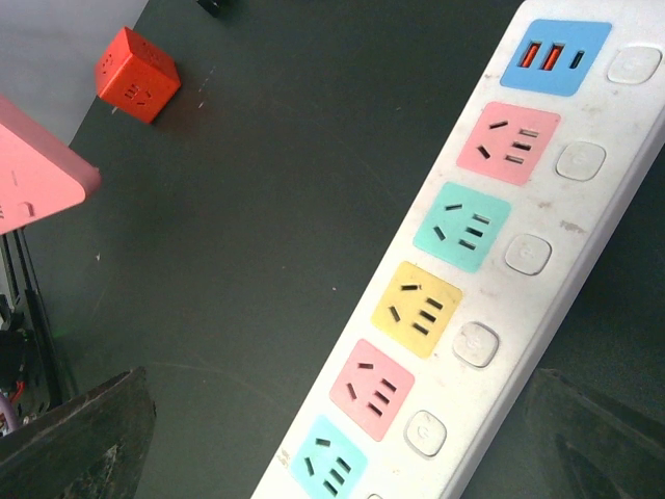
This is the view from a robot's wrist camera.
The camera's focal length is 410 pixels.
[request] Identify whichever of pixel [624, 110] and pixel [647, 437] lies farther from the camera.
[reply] pixel [624, 110]
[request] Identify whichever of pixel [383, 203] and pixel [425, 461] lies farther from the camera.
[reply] pixel [383, 203]
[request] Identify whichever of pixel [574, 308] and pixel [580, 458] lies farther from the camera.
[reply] pixel [574, 308]
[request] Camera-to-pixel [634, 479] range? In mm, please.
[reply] 66 millimetres
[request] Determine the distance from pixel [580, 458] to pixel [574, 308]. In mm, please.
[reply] 107 millimetres
